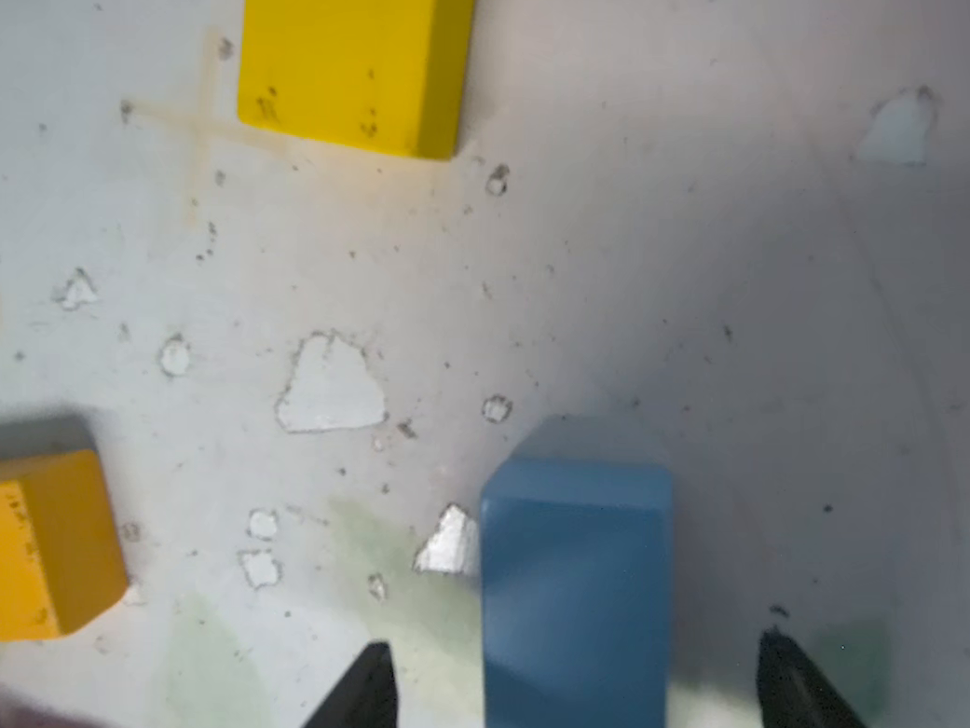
The distance separating the light blue block at [572, 577] from the fingertips is 1.2cm.
